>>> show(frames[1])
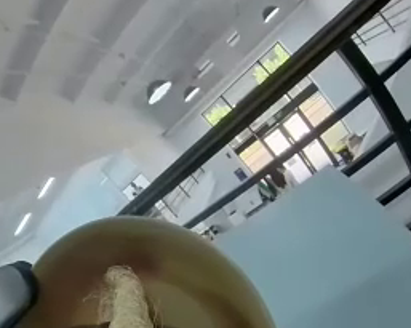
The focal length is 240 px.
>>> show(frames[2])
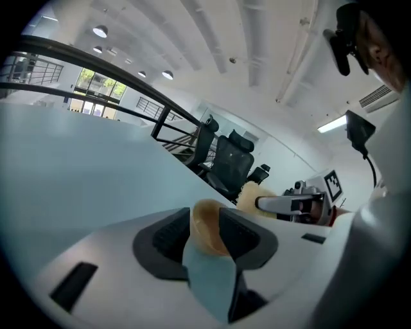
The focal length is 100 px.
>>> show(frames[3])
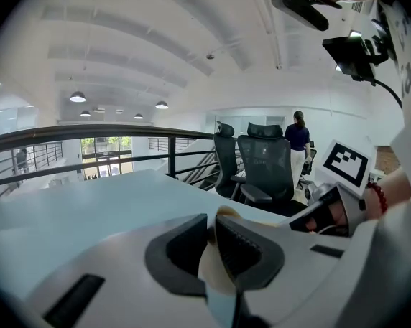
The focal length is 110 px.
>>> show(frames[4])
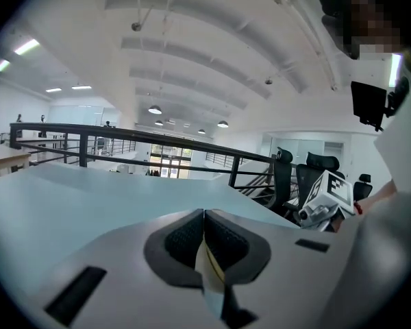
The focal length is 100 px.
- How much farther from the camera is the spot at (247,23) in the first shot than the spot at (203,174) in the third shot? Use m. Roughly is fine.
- 2.6 m
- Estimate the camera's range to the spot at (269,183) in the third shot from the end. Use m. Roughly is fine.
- 3.0 m
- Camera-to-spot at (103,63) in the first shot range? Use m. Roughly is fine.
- 4.3 m
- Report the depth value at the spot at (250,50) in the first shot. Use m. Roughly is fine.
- 6.3 m
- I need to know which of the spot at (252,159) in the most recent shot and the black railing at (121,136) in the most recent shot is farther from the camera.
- The spot at (252,159) in the most recent shot
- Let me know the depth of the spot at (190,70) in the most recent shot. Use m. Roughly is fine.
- 2.8 m
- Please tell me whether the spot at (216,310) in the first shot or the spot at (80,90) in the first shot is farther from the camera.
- The spot at (80,90) in the first shot
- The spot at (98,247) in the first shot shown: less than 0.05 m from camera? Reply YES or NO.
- NO
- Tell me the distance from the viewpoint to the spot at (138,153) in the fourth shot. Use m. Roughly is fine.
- 6.0 m
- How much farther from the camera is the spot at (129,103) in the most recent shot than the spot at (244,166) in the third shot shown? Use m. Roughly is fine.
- 2.9 m
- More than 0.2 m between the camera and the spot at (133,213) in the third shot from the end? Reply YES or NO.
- NO
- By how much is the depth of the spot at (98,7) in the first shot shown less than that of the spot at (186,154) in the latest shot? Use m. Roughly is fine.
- 4.4 m
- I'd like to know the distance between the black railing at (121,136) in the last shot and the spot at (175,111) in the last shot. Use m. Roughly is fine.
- 5.8 m
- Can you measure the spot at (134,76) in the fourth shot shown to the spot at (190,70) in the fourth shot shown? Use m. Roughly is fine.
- 2.2 m
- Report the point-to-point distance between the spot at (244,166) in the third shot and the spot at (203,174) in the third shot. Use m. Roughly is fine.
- 2.5 m
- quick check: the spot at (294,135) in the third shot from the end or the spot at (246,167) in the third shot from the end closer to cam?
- The spot at (246,167) in the third shot from the end
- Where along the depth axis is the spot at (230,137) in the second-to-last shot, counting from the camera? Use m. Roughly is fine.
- 1.2 m
